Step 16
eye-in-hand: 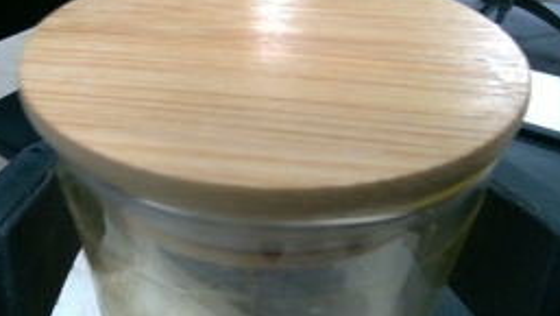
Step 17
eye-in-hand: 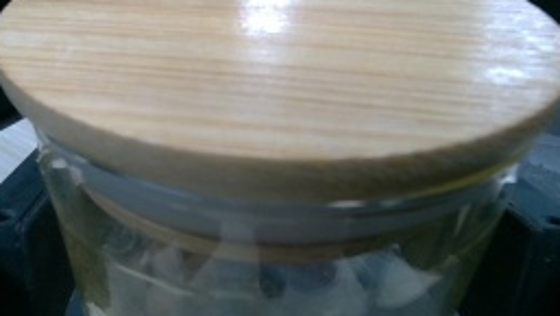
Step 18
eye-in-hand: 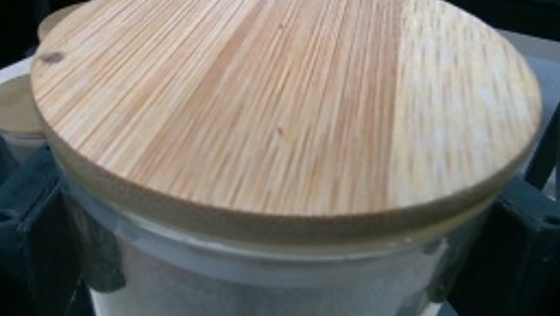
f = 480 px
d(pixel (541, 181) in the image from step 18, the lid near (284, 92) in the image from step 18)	257 millimeters
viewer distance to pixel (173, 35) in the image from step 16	66 millimeters
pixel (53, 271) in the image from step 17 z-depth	73 millimeters
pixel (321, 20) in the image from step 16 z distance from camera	71 millimeters
